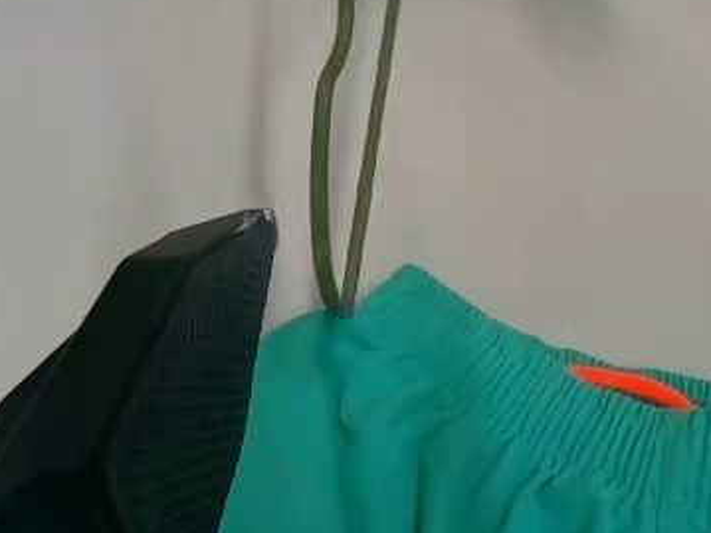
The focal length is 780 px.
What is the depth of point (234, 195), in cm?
27.0
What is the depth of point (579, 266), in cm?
26.3
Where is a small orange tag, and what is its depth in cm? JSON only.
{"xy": [638, 387], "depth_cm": 21.9}
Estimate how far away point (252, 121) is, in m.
0.295
